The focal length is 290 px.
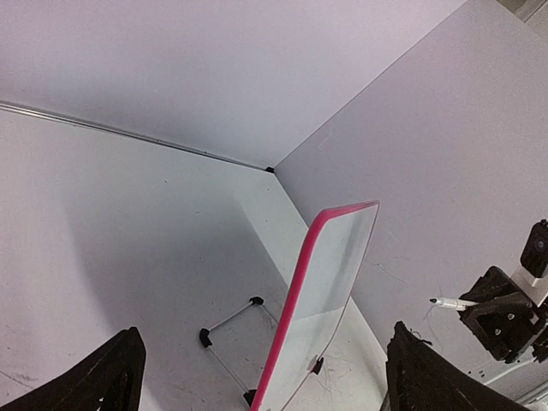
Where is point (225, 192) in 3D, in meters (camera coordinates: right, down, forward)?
(-0.090, -0.017, 0.632)

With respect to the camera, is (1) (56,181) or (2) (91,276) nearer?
(2) (91,276)

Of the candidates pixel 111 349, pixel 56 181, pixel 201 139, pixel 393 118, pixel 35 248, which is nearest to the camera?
pixel 111 349

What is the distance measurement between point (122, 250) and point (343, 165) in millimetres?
679

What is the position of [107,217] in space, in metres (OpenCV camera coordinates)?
(-0.214, 0.023, 0.352)

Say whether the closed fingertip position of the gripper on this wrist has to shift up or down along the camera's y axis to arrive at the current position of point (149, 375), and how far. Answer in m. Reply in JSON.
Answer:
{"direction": "down", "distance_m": 0.135}

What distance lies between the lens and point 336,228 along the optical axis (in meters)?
0.209

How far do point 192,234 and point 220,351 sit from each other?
19.5 centimetres

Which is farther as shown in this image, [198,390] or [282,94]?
[282,94]

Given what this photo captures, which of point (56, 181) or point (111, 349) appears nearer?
point (111, 349)

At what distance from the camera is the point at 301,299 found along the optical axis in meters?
0.183

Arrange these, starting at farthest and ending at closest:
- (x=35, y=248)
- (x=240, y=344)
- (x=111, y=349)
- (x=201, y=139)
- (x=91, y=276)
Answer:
(x=201, y=139) → (x=240, y=344) → (x=91, y=276) → (x=35, y=248) → (x=111, y=349)

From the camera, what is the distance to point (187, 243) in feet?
1.443

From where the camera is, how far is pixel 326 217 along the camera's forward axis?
0.594 ft

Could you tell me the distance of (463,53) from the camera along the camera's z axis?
656 millimetres

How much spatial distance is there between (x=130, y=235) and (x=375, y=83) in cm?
79.6

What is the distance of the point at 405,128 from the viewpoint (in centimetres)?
75.5

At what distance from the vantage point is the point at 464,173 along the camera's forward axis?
657 mm

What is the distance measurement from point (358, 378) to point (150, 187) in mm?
566

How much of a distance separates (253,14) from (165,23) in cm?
16.0

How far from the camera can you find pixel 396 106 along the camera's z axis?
30.41 inches

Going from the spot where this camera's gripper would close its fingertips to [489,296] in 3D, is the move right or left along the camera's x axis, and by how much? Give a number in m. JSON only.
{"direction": "right", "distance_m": 0.219}

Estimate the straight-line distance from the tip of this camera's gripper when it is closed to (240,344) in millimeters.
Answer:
328

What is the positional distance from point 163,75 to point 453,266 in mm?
813

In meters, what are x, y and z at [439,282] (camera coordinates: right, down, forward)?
(0.465, 0.223, 0.668)

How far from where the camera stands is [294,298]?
17.3 cm

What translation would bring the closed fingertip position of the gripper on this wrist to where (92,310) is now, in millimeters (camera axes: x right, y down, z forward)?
(-186, 66, 164)
